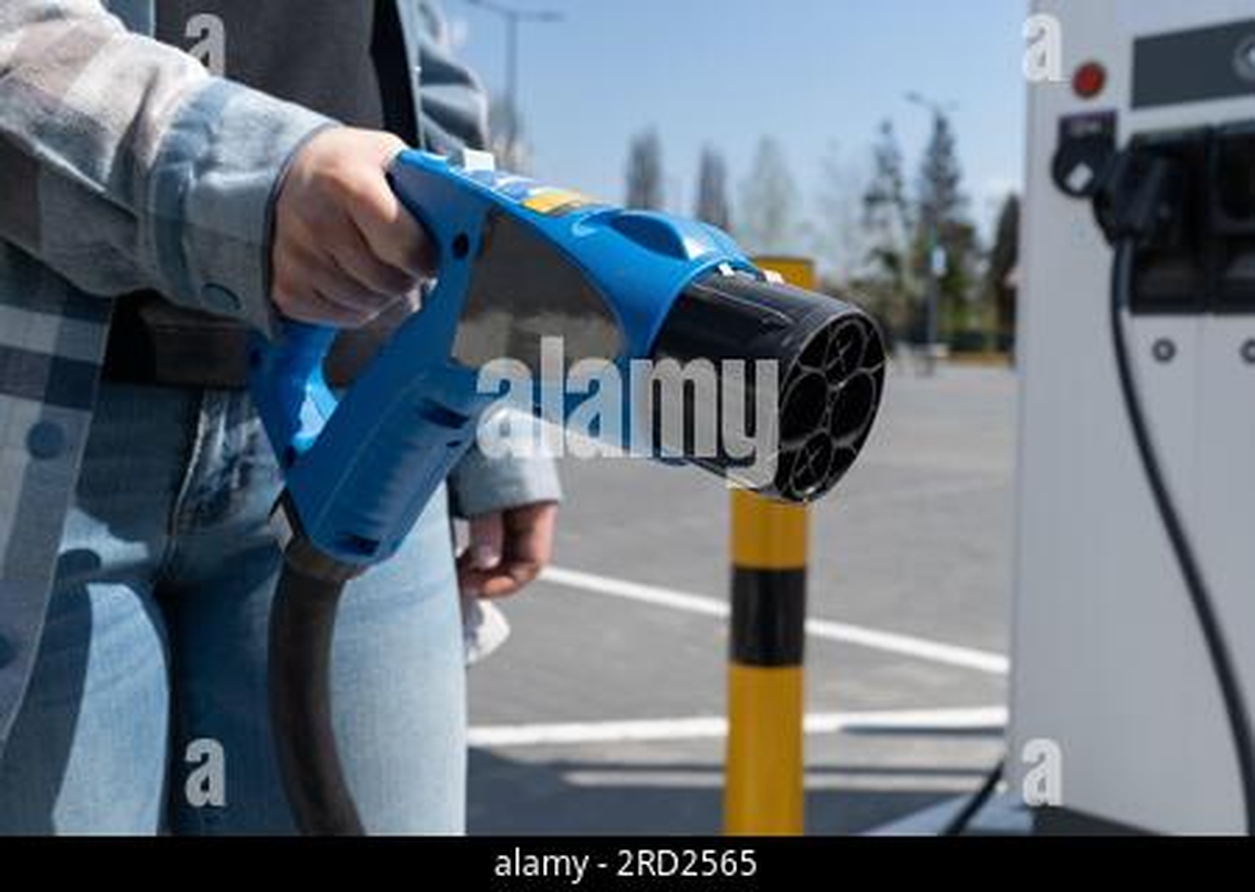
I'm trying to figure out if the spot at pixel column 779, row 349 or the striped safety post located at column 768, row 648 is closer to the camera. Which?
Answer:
spot at pixel column 779, row 349
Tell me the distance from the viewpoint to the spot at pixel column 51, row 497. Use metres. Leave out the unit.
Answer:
1.86
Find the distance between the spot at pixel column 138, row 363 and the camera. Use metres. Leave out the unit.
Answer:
1.96
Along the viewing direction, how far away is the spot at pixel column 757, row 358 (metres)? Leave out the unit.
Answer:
1.65
